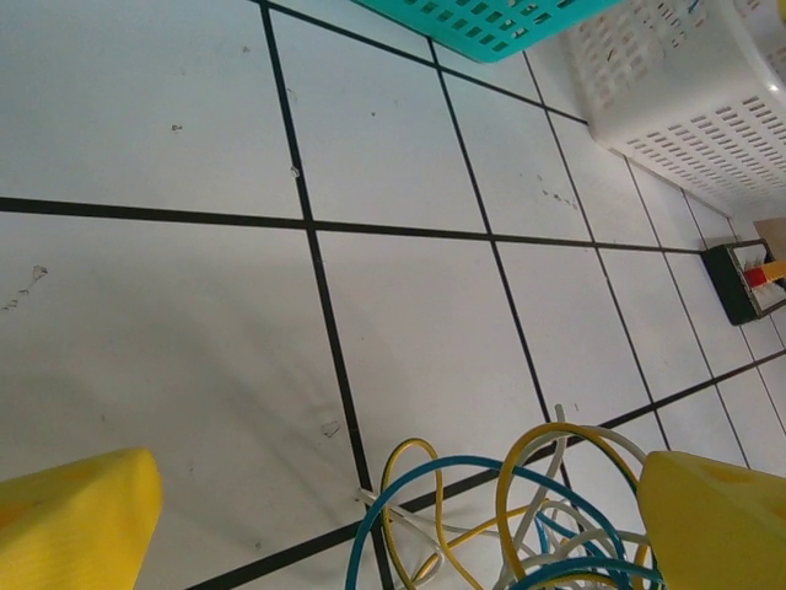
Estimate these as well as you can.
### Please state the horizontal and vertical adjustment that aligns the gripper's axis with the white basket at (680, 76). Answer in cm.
The gripper should go 17.1 cm to the right and 6.3 cm up.

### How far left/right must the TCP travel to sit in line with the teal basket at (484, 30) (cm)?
Something like 4.6 cm to the right.

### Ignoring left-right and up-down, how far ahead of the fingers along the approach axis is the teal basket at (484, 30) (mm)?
Still 218 mm.

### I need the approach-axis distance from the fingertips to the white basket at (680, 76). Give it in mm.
The white basket at (680, 76): 249 mm.

